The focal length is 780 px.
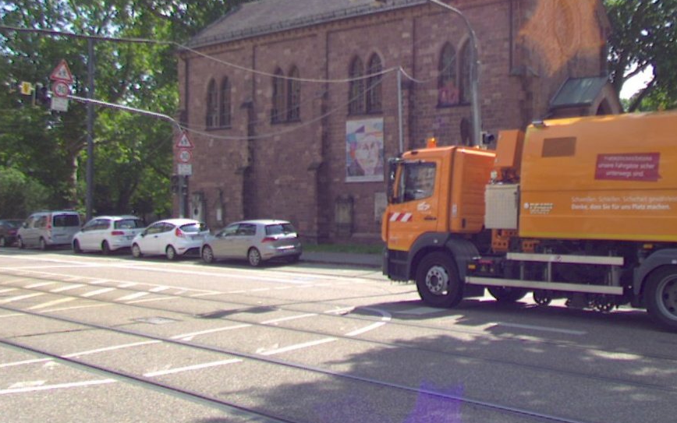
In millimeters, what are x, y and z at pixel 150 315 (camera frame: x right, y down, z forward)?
(-2619, 1425, 11274)

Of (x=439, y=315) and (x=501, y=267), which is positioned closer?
(x=439, y=315)

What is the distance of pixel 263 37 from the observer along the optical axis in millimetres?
35966

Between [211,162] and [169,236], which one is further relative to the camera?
[211,162]

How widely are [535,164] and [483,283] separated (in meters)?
2.01

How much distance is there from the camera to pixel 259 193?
3637cm

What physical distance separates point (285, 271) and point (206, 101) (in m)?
19.6

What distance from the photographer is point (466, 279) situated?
12.5 m

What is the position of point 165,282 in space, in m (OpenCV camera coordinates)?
(-3.65, 1.46, 17.10)

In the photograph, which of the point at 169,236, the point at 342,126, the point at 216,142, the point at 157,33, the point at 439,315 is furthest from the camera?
the point at 157,33

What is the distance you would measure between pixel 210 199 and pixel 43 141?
18737 millimetres

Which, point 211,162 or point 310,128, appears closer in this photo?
point 310,128

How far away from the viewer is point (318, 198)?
1308 inches

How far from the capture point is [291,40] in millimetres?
34954

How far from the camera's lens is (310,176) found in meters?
33.3

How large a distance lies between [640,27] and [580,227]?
29786mm

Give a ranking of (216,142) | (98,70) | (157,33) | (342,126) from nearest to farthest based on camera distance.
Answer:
(342,126), (216,142), (98,70), (157,33)

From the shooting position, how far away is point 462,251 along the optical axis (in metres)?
12.6

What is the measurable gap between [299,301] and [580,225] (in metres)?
4.76

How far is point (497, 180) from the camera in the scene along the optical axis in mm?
12872

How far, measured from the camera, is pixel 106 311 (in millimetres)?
12025

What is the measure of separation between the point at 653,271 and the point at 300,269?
12.9 metres

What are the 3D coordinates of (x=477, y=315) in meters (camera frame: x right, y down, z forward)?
(1.97, 1.42, 10.85)
